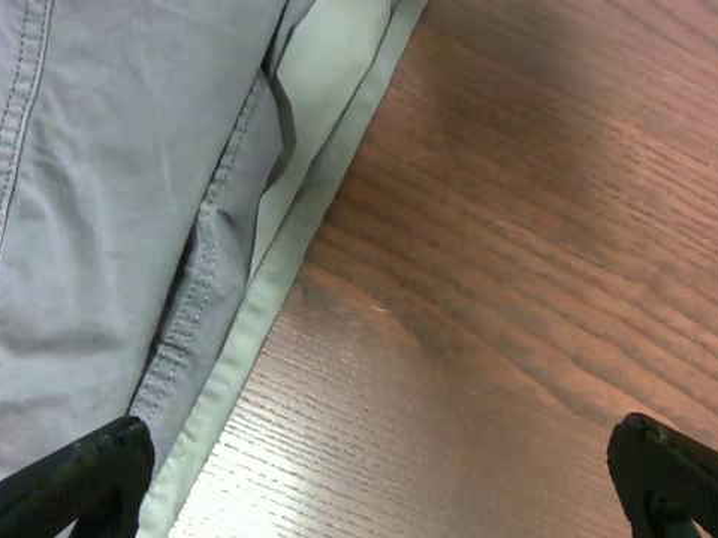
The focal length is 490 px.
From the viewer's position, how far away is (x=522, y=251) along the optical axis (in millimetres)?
227

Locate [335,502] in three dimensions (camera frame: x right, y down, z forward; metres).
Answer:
(-0.010, 0.105, 0.217)

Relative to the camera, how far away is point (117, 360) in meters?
0.19

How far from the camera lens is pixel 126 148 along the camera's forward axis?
191 millimetres

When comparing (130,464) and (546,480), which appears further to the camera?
(546,480)

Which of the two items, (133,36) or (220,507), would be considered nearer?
(133,36)

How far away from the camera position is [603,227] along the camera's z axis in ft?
0.75

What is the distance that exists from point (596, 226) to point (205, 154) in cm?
18.0

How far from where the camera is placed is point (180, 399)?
203 mm

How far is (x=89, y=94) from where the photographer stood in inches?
7.62

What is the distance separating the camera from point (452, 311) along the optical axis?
0.22m

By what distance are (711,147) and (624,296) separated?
0.295 feet

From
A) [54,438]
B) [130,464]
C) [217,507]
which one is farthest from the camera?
[217,507]

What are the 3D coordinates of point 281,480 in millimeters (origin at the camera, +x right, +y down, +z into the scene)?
(-34, 94, 217)

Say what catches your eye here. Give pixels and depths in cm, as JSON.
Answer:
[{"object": "pale folded strip", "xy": [313, 209], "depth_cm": 21.8}]

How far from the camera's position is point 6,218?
192 millimetres

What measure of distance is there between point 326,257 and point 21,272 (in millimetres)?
119

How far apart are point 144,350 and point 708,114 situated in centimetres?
28.5
